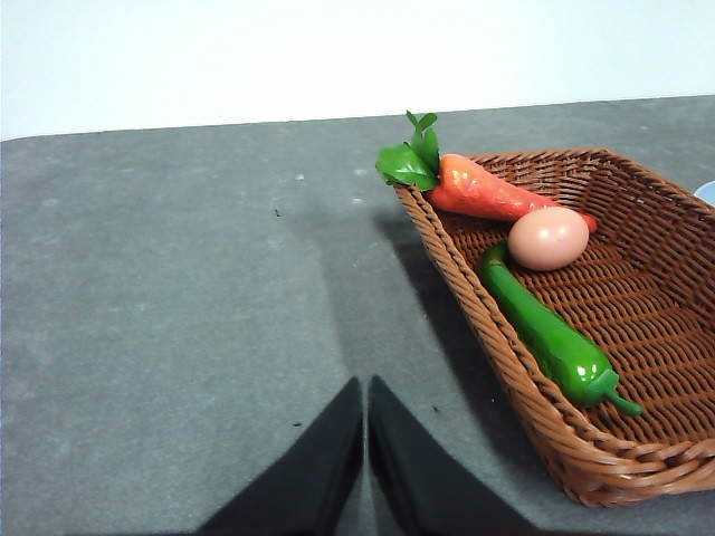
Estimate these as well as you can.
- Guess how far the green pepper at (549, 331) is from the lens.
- From the viewpoint of this photo, the green pepper at (549, 331) is 27.5 cm away.
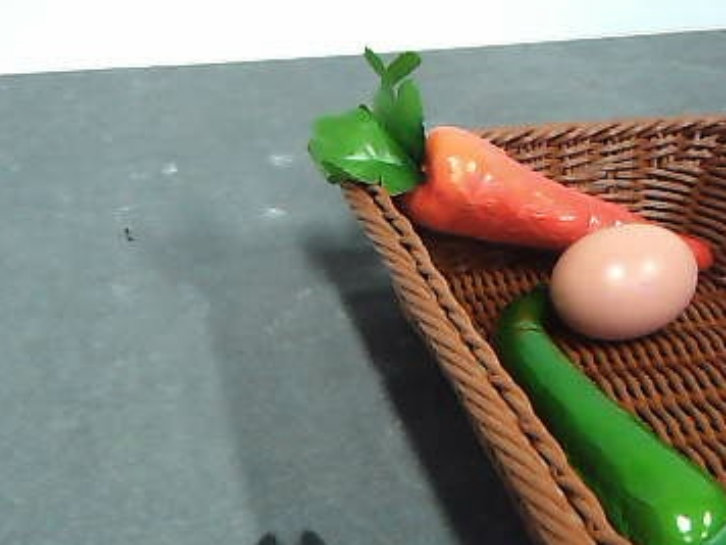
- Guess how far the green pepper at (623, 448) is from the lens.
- From the viewpoint of this photo, the green pepper at (623, 448) is 27.9 cm away.
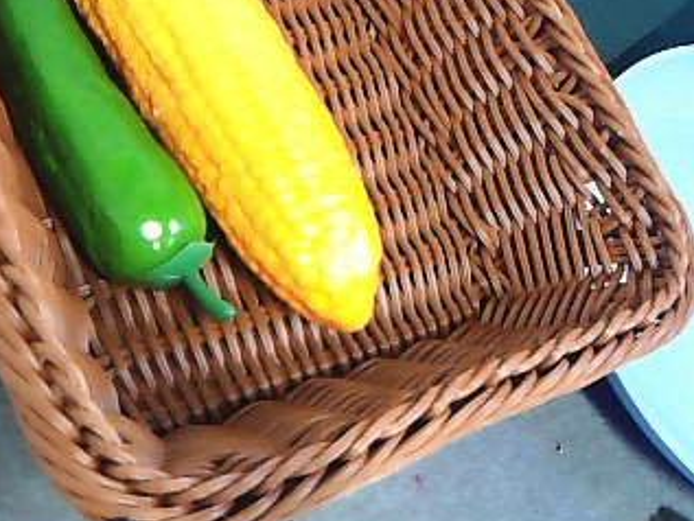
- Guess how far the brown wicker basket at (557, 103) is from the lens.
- From the viewpoint of this photo, the brown wicker basket at (557, 103) is 31.9 cm away.
